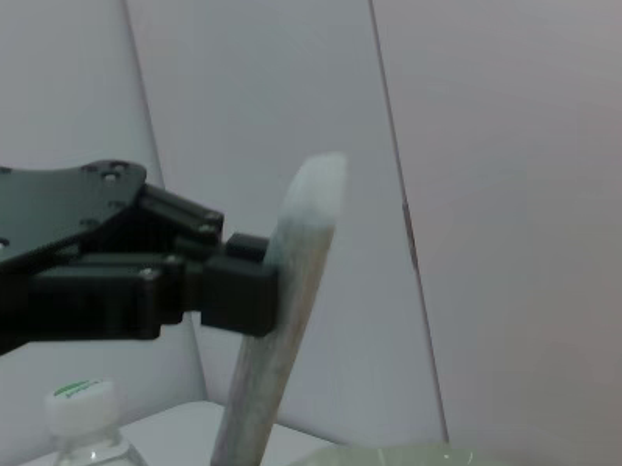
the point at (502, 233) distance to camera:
584 mm
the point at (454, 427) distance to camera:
677 mm
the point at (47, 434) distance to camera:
939 mm
